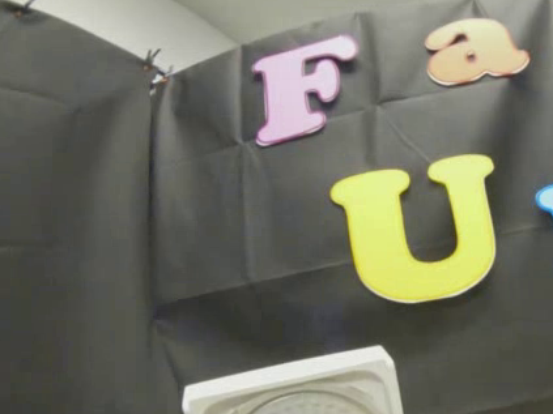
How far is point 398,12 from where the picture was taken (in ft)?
3.409

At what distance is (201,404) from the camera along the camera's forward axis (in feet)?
1.269

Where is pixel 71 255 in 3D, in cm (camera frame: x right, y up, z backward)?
(-47.7, -8.3, -87.3)

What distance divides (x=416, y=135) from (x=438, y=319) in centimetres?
47.4

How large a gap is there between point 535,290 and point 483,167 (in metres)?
0.322

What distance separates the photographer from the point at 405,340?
0.774 metres

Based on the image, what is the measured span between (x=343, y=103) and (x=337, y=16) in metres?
0.381

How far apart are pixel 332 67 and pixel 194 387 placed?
3.063 ft

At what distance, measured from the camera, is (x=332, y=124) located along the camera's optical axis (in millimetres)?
1001

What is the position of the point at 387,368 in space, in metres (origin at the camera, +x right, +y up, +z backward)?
(0.119, -0.204, -0.419)

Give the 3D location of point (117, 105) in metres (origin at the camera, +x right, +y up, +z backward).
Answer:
(-0.490, 0.360, -1.147)

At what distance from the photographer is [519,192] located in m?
0.764

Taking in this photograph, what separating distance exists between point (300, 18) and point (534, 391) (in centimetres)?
255.0

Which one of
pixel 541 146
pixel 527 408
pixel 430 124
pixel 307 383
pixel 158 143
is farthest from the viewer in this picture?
pixel 158 143

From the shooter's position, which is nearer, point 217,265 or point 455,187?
point 455,187

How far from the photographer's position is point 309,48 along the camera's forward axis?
111.3 cm

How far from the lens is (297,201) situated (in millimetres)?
971

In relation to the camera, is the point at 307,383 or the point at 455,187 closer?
the point at 307,383

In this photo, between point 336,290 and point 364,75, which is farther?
point 364,75

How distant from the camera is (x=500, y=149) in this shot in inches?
32.18

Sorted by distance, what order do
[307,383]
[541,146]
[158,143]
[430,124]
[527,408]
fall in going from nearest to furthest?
[307,383], [527,408], [541,146], [430,124], [158,143]

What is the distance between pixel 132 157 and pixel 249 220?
17.02 inches

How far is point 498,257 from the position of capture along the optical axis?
0.740 metres
